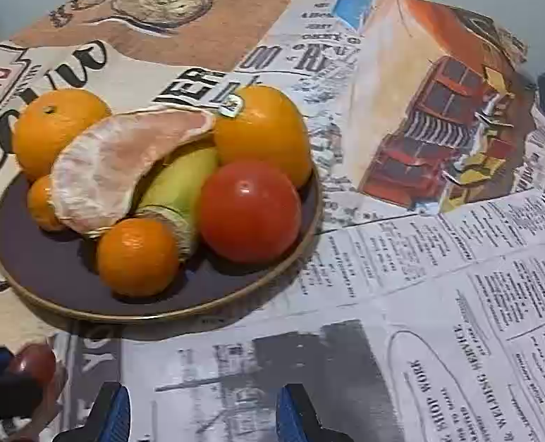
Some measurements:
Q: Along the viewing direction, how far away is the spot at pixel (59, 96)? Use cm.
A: 24.0 cm.
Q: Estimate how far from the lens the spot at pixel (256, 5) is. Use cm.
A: 53.0 cm.
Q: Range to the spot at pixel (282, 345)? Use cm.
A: 19.0 cm.
